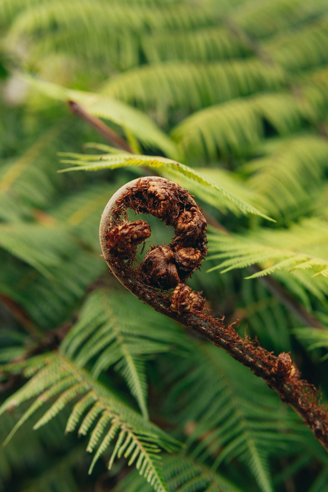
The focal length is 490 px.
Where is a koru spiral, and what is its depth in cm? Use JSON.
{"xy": [163, 256], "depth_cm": 34.1}
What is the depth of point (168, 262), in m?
0.34
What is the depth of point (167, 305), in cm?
33.5
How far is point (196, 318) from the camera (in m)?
0.34
